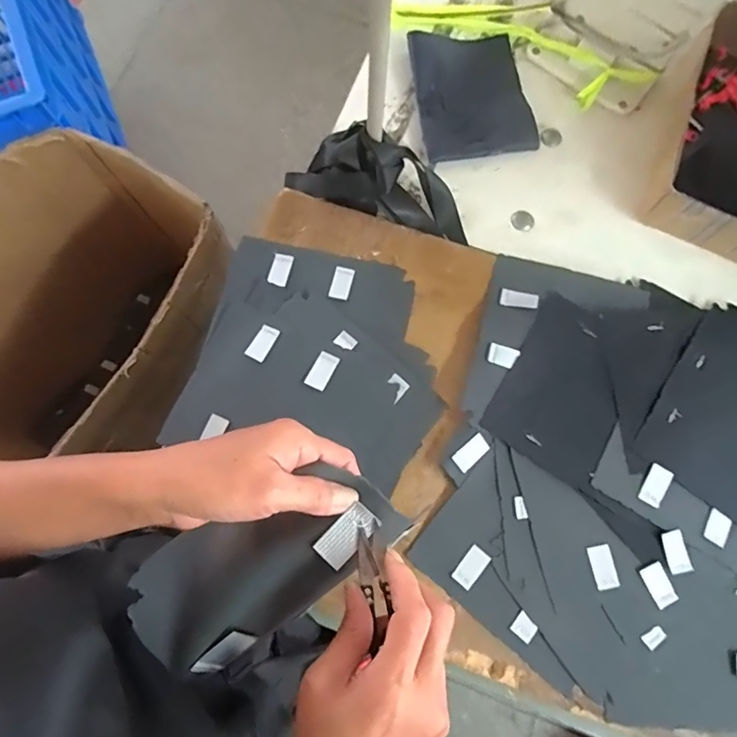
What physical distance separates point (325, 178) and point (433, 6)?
29.5 cm

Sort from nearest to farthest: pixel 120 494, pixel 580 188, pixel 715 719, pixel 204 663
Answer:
pixel 120 494, pixel 204 663, pixel 715 719, pixel 580 188

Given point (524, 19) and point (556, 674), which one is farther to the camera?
point (524, 19)

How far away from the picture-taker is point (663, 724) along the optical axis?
0.435 m

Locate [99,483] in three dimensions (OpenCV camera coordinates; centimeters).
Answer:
(-13.6, 5.9, 25.1)

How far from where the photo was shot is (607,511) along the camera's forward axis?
0.468 metres

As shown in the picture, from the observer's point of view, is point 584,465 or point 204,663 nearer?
point 204,663

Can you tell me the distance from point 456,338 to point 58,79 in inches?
40.05

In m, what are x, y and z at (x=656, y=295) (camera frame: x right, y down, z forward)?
(0.310, -0.078, 0.533)

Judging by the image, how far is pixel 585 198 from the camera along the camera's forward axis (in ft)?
1.872

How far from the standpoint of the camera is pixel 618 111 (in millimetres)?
602

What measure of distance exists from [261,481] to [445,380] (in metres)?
0.288

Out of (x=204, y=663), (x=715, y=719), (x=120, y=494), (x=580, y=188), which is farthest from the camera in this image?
(x=580, y=188)

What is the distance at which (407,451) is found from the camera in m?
0.485

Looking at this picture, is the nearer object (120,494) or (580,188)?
(120,494)

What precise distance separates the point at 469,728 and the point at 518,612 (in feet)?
2.859

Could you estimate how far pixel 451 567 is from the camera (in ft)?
1.522

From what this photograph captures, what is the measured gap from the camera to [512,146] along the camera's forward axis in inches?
22.90

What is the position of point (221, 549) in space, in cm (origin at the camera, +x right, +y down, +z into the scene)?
(-8.9, 10.9, 29.9)

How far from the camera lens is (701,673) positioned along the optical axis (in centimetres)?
44.4

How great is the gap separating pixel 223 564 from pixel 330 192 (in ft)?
1.318

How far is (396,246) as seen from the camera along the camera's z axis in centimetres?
54.1

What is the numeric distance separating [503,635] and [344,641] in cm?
25.5
